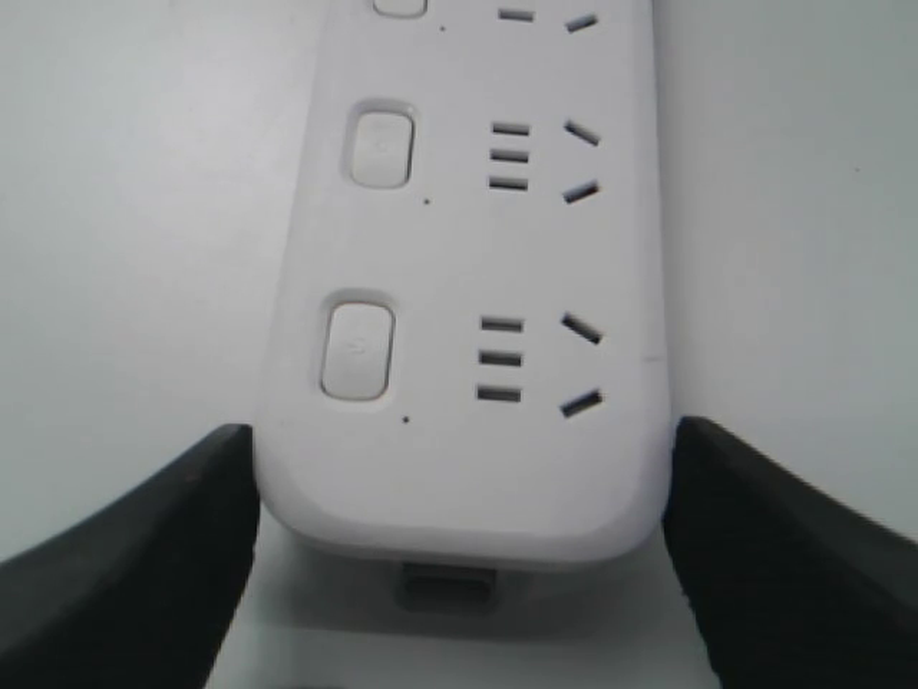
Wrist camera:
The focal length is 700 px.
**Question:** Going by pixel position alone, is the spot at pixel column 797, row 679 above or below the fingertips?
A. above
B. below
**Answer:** B.

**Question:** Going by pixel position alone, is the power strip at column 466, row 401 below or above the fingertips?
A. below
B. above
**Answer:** B.

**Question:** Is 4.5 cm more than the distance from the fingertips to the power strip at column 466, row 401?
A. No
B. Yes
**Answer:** B.

